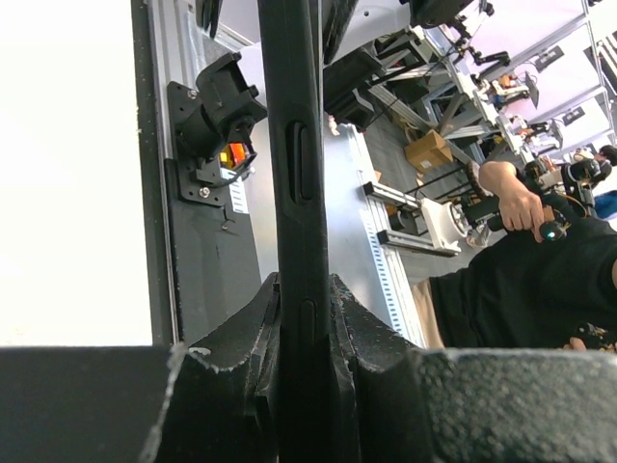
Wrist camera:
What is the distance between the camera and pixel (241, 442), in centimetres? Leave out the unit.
6.3

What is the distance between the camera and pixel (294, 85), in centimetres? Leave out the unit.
8.9

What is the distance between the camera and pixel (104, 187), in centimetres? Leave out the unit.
43.2

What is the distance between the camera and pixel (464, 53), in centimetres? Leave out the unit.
360.1

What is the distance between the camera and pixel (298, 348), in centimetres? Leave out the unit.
9.4

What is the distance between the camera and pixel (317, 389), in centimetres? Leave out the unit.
9.4

